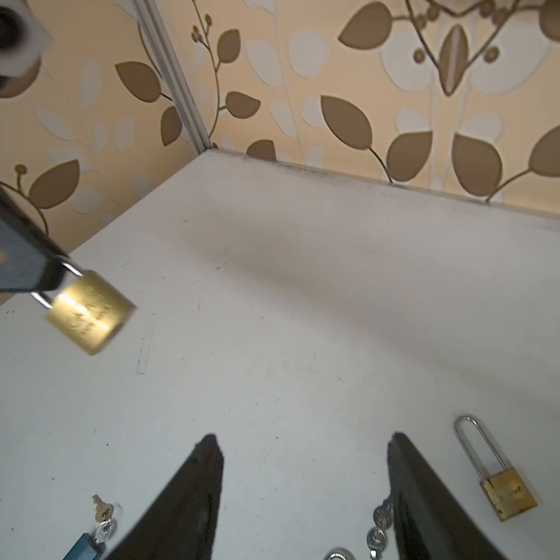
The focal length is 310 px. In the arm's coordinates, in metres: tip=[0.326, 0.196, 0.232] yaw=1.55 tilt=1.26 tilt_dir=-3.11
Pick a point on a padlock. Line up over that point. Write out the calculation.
Padlock: at (90, 310)
Where the gripper would land: (347, 549)
Error right in the image ≈ -0.084 m
Error up in the image ≈ 0.049 m
Image right, in the arm's axes = (cos(yaw), sin(yaw)) = (cos(1.55), sin(1.55)) = (0.021, 1.000)
Image up, in the arm's axes = (-sin(yaw), cos(yaw)) = (-1.000, 0.021)
Move = error right × image right + error up × image up = -0.084 × (0.021, 1.000) + 0.049 × (-1.000, 0.021) = (-0.051, -0.083) m
Goal = tip + move = (0.326, 0.196) + (-0.051, -0.083) = (0.275, 0.113) m
Length of the move = √((-0.051)² + (-0.083)²) = 0.097 m
Lined up before the move (within 0.02 m)? 0.097 ≥ 0.02, so no
